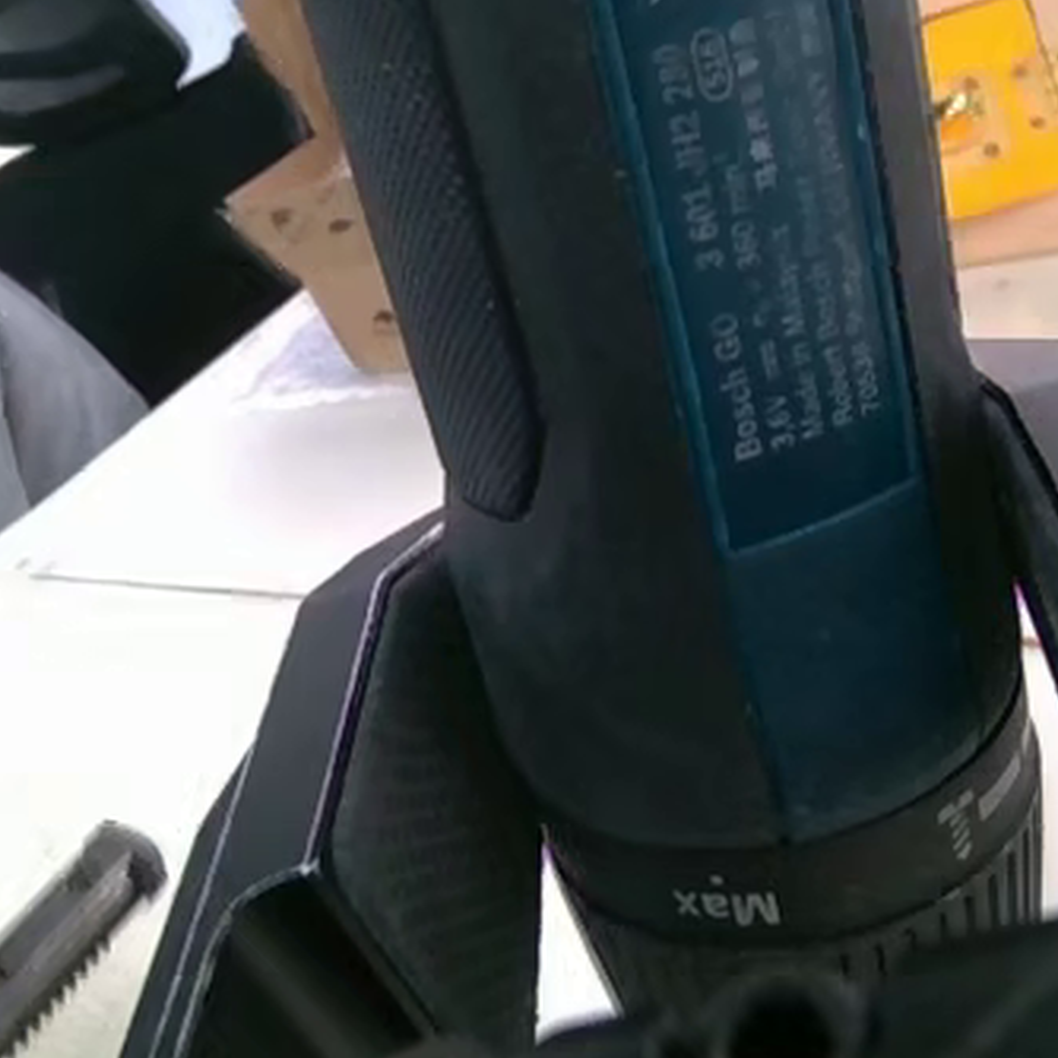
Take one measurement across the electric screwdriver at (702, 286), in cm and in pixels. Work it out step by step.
Physical span ≈ 3.0 cm
Endpoints: (408, 340), (944, 243)
Span in the image = √((944 - 408)² + (340 - 243)²) = 545 px
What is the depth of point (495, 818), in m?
0.078
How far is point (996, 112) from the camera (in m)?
0.399
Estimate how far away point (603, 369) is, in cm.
6.3
